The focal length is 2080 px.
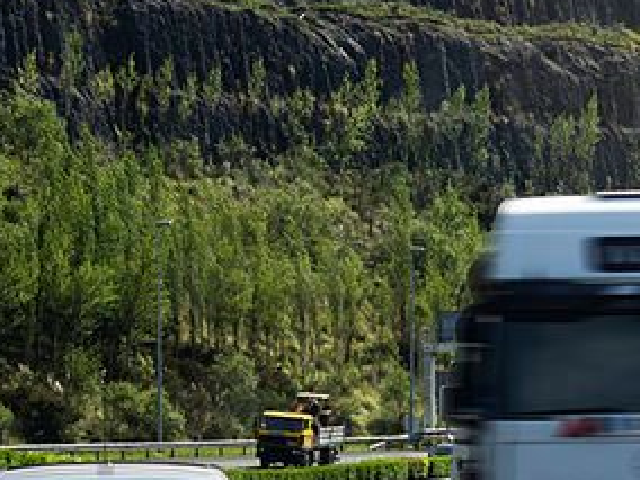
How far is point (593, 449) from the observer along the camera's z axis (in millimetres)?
13504

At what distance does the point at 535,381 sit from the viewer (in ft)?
45.1

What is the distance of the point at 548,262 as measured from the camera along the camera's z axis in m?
14.0

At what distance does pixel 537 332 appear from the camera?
546 inches

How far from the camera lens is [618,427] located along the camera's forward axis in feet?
44.4

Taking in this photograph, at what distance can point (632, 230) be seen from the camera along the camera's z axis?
14.1 meters

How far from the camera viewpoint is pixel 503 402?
1370cm

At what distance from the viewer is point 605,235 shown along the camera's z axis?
46.1 ft
